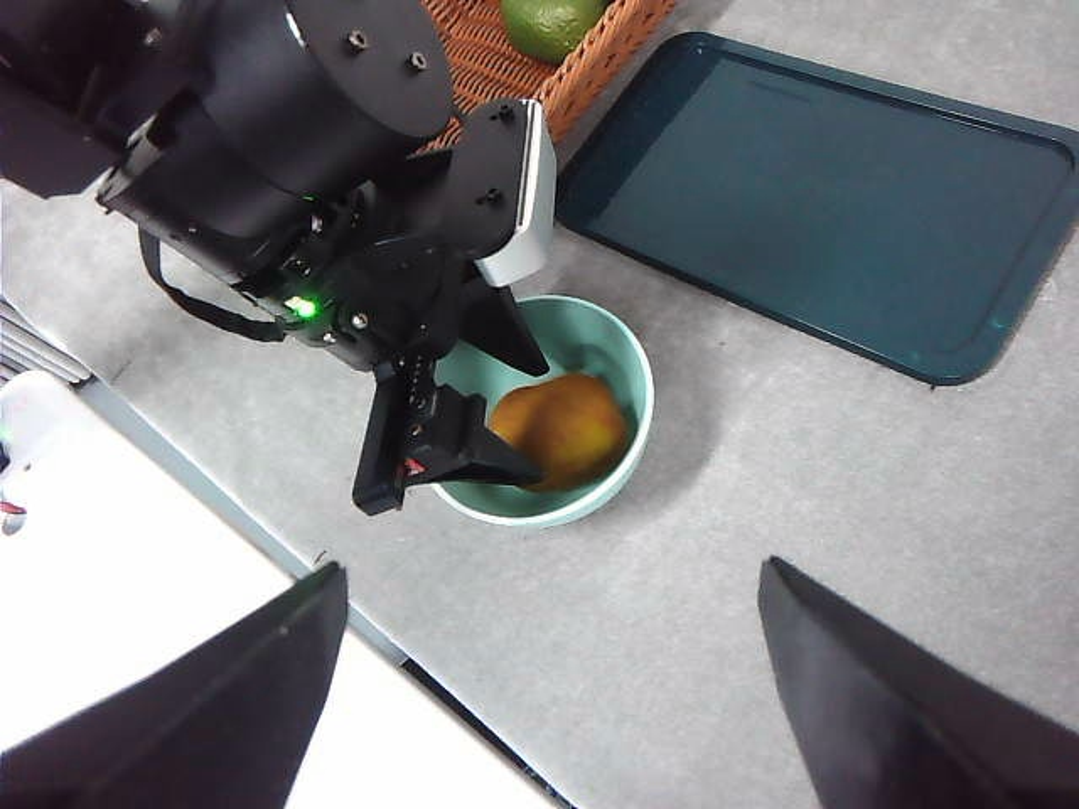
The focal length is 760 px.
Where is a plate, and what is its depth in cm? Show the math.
Pixel: (816, 201)
Endpoints: (618, 99), (1045, 275)
Apparent size = √((1045 - 618)² + (275 - 99)²) = 462 px
Real size ≈ 27.0 cm
Distance = focal length · real size / apparent size = 760 · 27.0 / 462 = 44.4 cm
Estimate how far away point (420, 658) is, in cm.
38.3
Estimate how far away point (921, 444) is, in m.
0.359
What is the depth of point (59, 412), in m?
0.525
